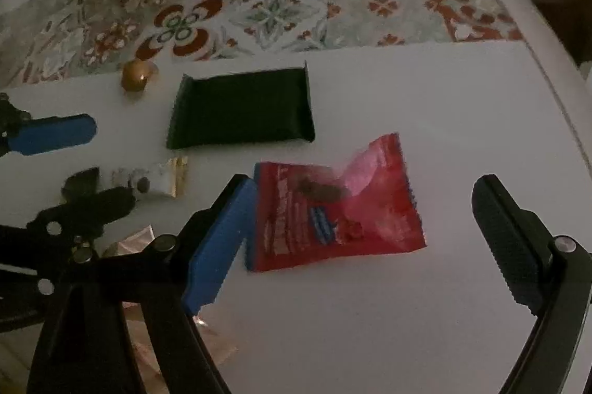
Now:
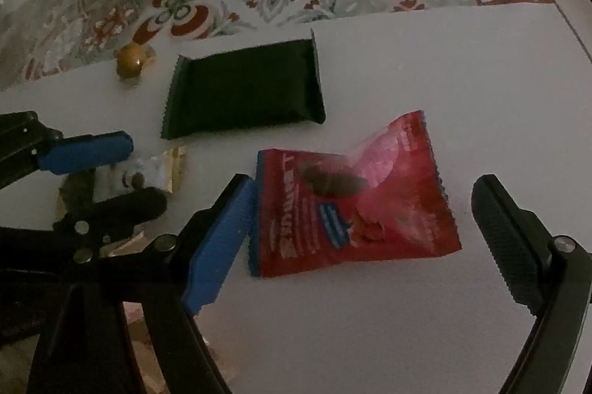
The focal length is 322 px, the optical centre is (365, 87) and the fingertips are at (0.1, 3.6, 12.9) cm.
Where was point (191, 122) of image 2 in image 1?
[194, 136]
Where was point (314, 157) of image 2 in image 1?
[305, 169]
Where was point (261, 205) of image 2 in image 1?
[258, 209]
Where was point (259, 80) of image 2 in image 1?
[257, 101]
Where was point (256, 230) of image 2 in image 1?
[253, 230]
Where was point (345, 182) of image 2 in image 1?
[332, 190]
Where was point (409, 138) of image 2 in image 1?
[386, 155]
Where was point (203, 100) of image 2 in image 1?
[205, 116]
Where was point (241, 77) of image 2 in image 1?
[241, 98]
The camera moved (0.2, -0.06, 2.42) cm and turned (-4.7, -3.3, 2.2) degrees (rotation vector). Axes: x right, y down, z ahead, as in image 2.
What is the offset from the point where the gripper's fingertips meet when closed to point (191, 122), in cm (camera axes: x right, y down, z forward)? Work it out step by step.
Same point in image 1: (194, 136)
Lens distortion: noticeable, but triangulation still works here
Without the rotation = (194, 136) rotated by (4.7, 3.3, -2.2) degrees = (220, 114)
Parallax in x = 220 - 191 = 29 px
Pixels from centre = 220 - 365 = -145 px
Depth = (focal length × move right - pixels from centre × move ahead) / parallax = (322 × 0.2 - (-145) × 2.42) / 29 = (64.4 - (-350.9)) / 29 = 415.3 / 29 = 14.3 cm
Right of the camera ≈ -8.7 cm
Down from the camera ≈ 1.8 cm
From the fingertips = (right, down, depth) - fingertips = (-8.7, 1.8, 14.3) - (0.1, 3.6, 12.9) = (-8.8, -1.8, 1.4) cm
Between the fingers? no
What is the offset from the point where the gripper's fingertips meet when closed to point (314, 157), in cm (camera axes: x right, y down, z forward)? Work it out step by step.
Same point in image 1: (305, 169)
Lens distortion: too large to triangulate
Estimated depth ≈ 12.6 cm
Right of the camera = (x - centre x) × depth / focal length = (314 - 365) × 12.6 / 322 = -2.0 cm
Down from the camera = (y - centre y) × depth / focal length = (157 - 87) × 12.6 / 322 = 2.7 cm
From the fingertips = (right, down, depth) - fingertips = (-2.0, 2.7, 12.6) - (0.1, 3.6, 12.9) = (-2.1, -0.9, -0.3) cm
Between the fingers? maybe
